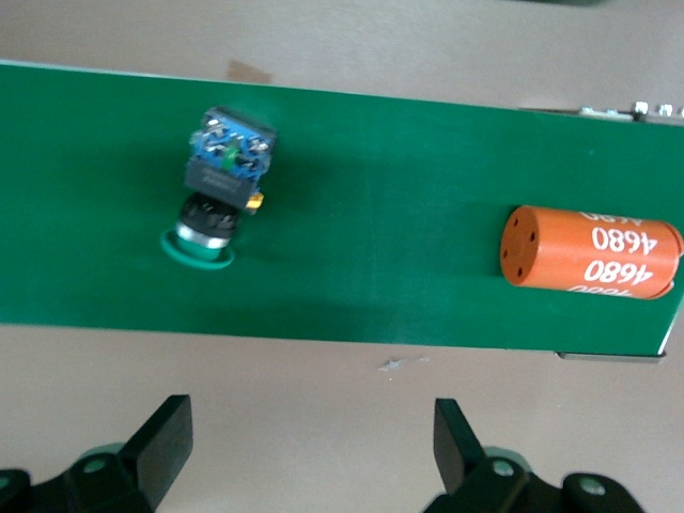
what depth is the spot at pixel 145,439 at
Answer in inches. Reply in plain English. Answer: Looks like 4.7 inches.
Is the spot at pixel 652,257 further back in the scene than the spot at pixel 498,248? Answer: No
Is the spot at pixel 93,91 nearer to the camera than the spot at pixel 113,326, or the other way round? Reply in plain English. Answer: The spot at pixel 93,91 is nearer the lens.
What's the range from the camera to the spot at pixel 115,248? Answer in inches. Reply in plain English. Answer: Somewhere near 9.3 inches.
